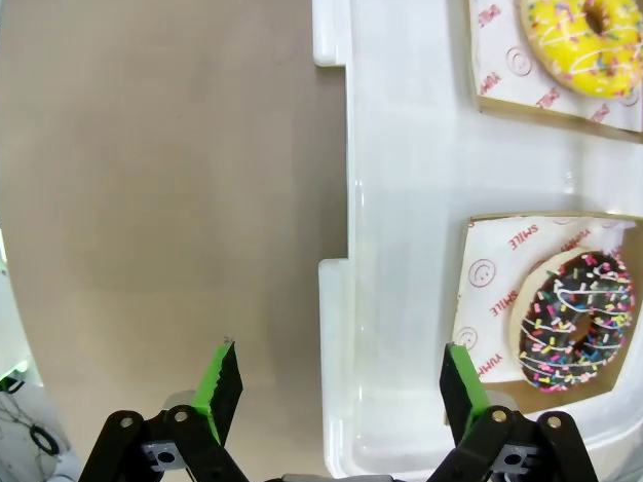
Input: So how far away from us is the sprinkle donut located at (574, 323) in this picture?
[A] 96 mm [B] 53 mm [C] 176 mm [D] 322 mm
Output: [C] 176 mm
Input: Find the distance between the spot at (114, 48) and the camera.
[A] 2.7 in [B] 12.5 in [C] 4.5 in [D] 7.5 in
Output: [D] 7.5 in
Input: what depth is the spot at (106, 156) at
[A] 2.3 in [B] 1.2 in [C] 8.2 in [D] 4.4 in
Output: [C] 8.2 in
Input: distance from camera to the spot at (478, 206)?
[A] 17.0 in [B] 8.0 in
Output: [B] 8.0 in
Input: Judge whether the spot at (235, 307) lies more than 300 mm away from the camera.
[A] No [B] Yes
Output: [A] No
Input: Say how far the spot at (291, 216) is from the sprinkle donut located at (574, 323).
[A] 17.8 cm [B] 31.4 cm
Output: [A] 17.8 cm
